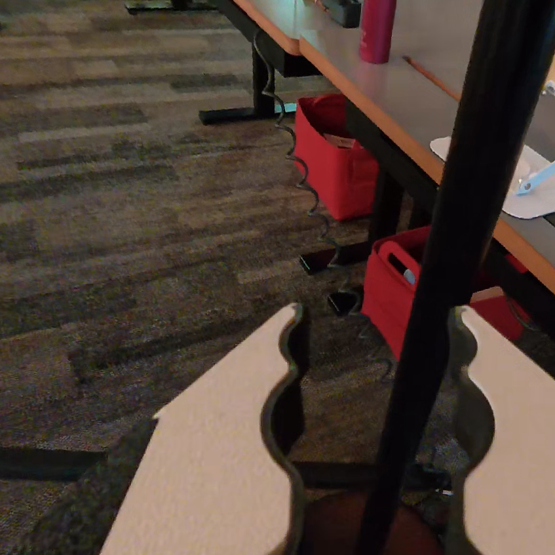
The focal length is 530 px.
Input: For this image, determine the depth of pixel [87, 362]. In feet, please. Digits only.
Output: 4.8
Input: Is distance camera to pixel [6, 324] smaller than 2.6 feet? True or false?
Output: false
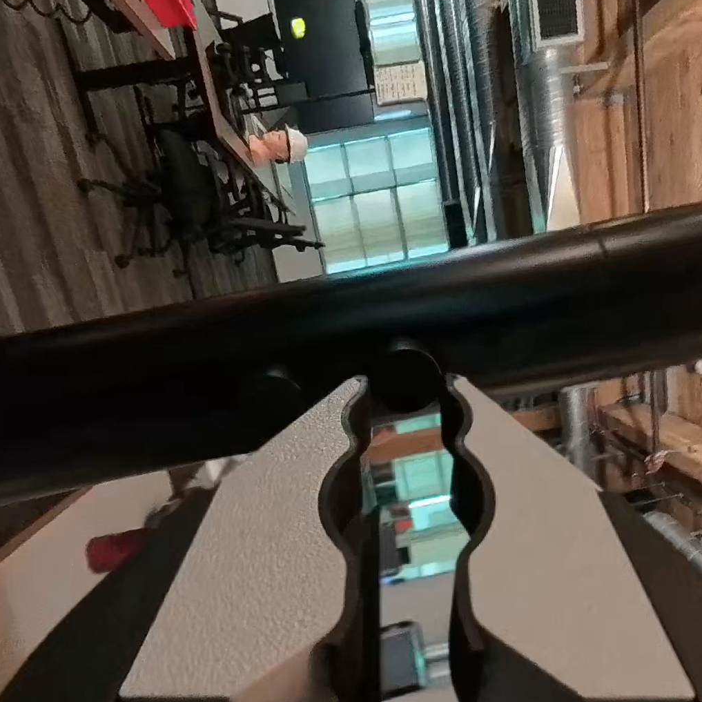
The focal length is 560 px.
Input: For this image, determine the depth of pixel [196, 523]. In feet, please. Digits only.
Output: 0.3
Input: Is distance camera to pixel [139, 67] smaller than 14 feet? True or false?
Output: true
